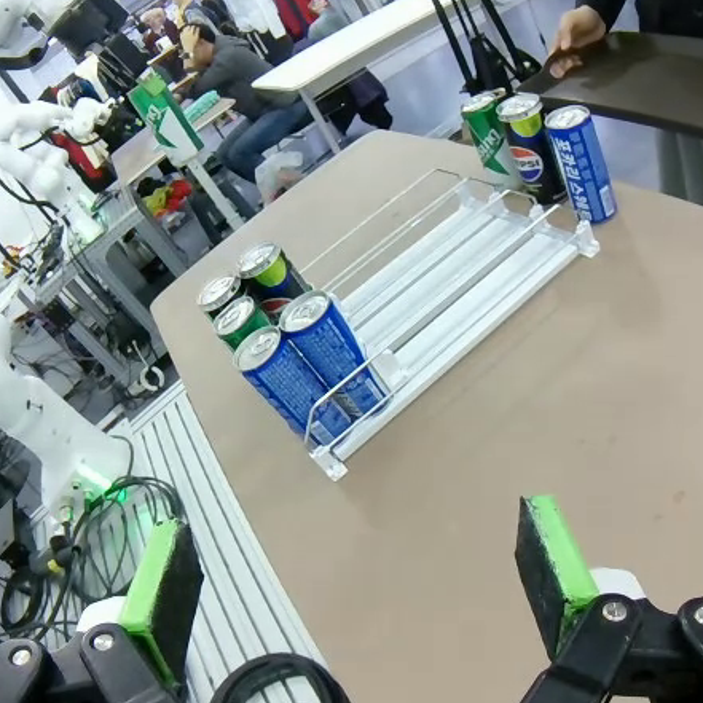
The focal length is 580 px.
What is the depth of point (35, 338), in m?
2.935
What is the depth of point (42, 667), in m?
0.082
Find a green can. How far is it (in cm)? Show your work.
Position in the image: (243, 316)
Edges: (219, 335), (260, 307)
Size in pixels = √((260 − 219)² + (335 − 307)²) = 50 px
Real size ≈ 4.9 cm
Depth = focal length × real size / size in pixels = 580 × 4.9 / 50 = 56.8 cm
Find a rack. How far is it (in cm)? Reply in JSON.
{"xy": [423, 292], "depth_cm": 68.0}
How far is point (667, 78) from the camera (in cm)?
65.0
